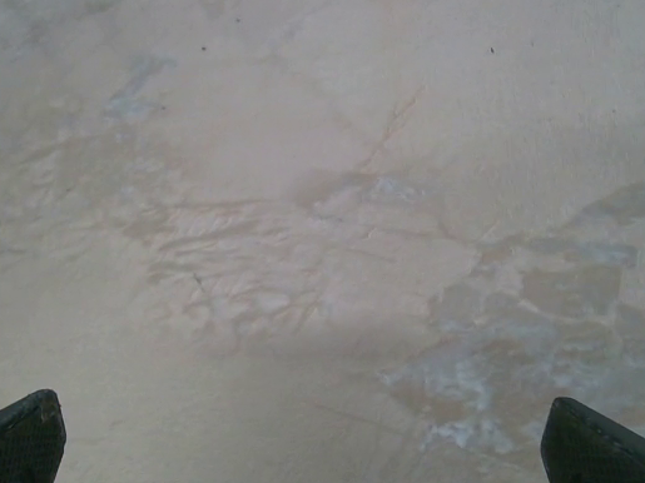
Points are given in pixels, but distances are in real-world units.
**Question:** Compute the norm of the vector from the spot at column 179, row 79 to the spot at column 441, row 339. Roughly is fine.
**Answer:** 200 mm

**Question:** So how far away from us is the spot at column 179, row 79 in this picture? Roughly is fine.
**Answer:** 266 mm

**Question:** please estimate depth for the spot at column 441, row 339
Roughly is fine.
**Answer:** 154 mm

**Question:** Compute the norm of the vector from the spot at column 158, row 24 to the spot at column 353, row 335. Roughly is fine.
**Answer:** 251 mm

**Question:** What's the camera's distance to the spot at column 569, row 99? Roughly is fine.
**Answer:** 208 mm

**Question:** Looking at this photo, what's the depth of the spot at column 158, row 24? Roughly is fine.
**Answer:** 308 mm

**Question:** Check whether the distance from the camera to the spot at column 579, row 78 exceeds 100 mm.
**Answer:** yes

